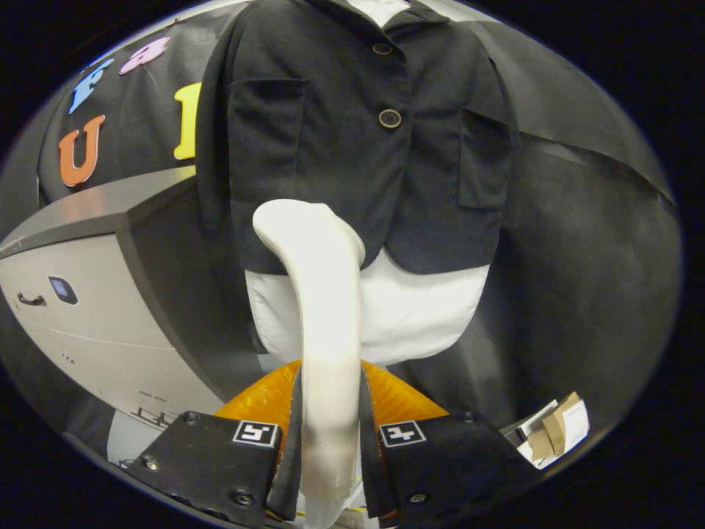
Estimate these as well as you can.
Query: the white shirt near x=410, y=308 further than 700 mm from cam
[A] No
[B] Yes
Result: A
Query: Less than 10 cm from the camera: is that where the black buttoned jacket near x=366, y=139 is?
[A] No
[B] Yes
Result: A
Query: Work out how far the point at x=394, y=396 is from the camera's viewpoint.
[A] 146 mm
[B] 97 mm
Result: B
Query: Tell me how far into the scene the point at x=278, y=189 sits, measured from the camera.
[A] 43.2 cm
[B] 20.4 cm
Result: B
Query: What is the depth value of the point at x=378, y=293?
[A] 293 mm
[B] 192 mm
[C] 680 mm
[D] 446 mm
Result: A
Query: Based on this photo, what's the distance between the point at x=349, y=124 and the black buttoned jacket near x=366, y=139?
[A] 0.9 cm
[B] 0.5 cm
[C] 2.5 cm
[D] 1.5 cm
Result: C
